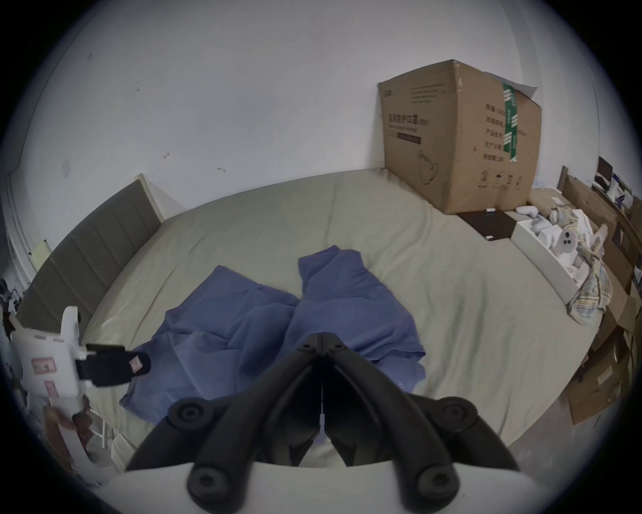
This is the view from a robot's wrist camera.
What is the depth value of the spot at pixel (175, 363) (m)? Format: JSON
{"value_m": 0.244}
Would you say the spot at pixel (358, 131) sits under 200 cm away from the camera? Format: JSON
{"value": true}
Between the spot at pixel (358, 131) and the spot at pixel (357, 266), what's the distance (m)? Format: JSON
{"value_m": 0.852}
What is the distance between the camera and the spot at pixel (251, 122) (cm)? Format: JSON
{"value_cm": 78.4}
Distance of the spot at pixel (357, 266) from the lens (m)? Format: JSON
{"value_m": 0.386}
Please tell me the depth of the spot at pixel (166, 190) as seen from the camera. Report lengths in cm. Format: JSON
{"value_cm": 91.8}
